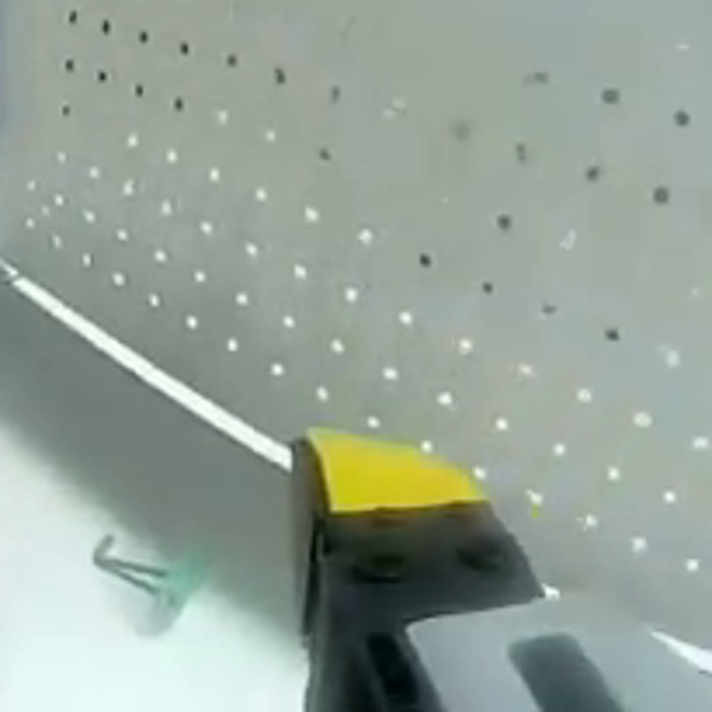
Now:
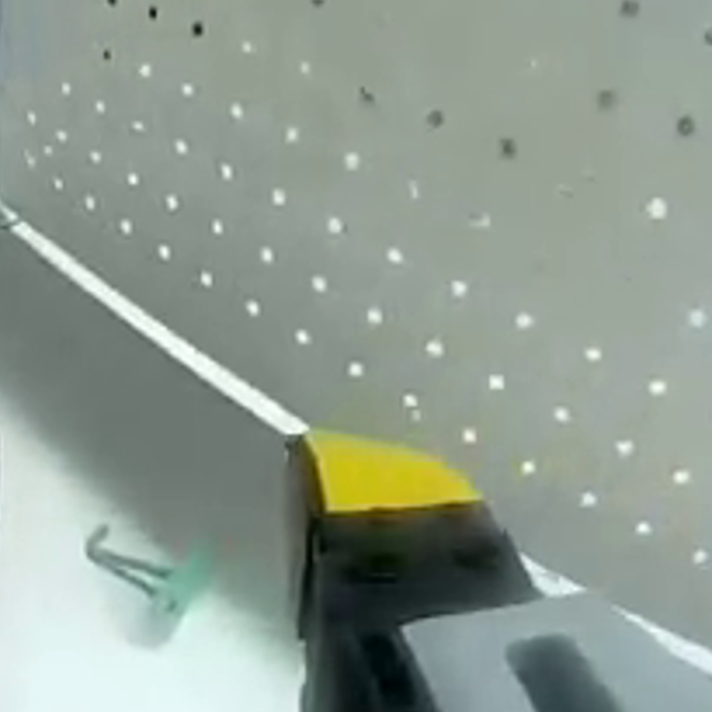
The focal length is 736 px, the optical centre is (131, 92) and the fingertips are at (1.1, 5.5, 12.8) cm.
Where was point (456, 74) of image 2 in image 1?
[401, 138]
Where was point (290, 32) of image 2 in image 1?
[258, 106]
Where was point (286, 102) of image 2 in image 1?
[257, 166]
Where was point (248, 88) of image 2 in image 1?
[224, 154]
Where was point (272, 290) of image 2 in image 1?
[249, 329]
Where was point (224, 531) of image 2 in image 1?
[215, 539]
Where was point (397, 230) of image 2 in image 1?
[355, 273]
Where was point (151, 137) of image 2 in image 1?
[139, 199]
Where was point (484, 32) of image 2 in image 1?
[425, 102]
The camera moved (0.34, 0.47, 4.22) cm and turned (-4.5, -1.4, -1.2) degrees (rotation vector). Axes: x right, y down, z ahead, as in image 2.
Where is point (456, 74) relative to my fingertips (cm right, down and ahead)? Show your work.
Same point in image 1: (401, 138)
Lens distortion: too large to triangulate
Depth by eye: about 21.2 cm
Right of the camera: about 10.1 cm
Down from the camera: about -0.6 cm
Offset = (right, down, depth) - fingertips = (10.1, -0.6, 21.2) - (1.1, 5.5, 12.8) = (9.0, -6.1, 8.4) cm
Would the fingertips close on that exact spot? no
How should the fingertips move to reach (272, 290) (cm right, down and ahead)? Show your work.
Same point in image 1: (249, 329)
Lens distortion: too large to triangulate
Depth by eye: about 28.1 cm
Right of the camera: about 5.6 cm
Down from the camera: about 7.8 cm
Offset = (right, down, depth) - fingertips = (5.6, 7.8, 28.1) - (1.1, 5.5, 12.8) = (4.5, 2.3, 15.3) cm
Would the fingertips close on that exact spot? no
